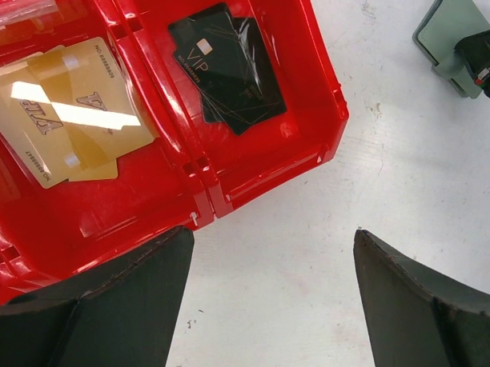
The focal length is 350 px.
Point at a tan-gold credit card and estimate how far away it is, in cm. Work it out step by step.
Position in the image: (52, 99)
Edges: (31, 55), (93, 179)
Apparent span = √((93 - 31)² + (179 - 55)²) = 139 px
Physical span ≈ 9.7 cm
Distance from the camera = focal length × physical span / apparent span = 350 × 9.7 / 139 = 24.4 cm
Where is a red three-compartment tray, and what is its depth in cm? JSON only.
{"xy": [38, 232], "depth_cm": 23.2}
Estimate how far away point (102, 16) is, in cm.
19.3
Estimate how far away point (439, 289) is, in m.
0.08
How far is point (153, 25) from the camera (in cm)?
27.0
